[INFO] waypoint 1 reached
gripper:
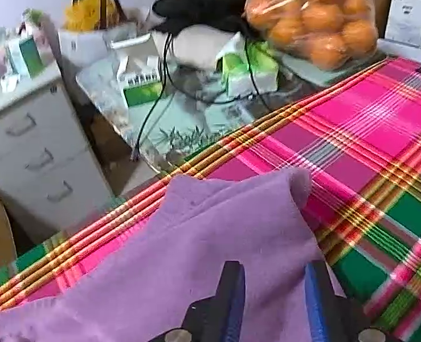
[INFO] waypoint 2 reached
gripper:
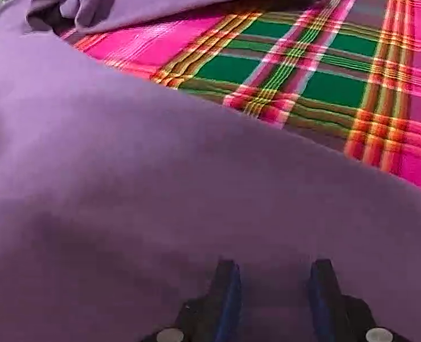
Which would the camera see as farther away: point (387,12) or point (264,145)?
Point (387,12)
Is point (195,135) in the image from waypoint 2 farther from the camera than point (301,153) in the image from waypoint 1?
No
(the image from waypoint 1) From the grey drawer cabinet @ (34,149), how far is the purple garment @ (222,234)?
40.6 inches
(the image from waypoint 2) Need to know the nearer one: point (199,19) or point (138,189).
Point (138,189)
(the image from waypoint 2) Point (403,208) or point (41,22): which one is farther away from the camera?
Point (41,22)
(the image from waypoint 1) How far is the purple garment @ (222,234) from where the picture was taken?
9.1 inches
